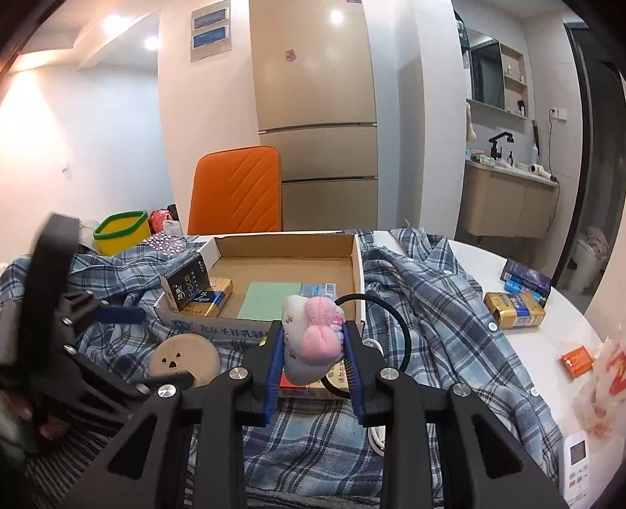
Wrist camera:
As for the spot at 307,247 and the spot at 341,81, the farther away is the spot at 341,81.
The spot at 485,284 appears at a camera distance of 302 millimetres.
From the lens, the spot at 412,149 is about 1166 millimetres away.
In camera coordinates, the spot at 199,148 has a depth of 1477 millimetres.
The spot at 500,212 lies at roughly 1075 millimetres from the camera.
